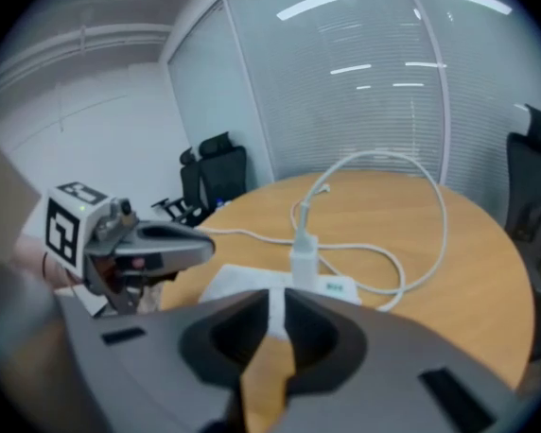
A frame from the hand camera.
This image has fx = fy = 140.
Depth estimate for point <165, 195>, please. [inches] In this image, the depth of point <165, 195> is roughly 60.9 in.
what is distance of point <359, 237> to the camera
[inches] Point <359, 237> appears at a camera distance of 10.5 in.
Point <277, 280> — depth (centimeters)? Point <277, 280> is at a depth of 19.8 cm.
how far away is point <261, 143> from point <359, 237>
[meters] Straight-line distance, point <359, 237> to point <261, 143>: 0.991 m.
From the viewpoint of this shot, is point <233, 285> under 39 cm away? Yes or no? Yes
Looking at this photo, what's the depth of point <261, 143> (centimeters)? The camera sees point <261, 143> at a depth of 101.3 cm.
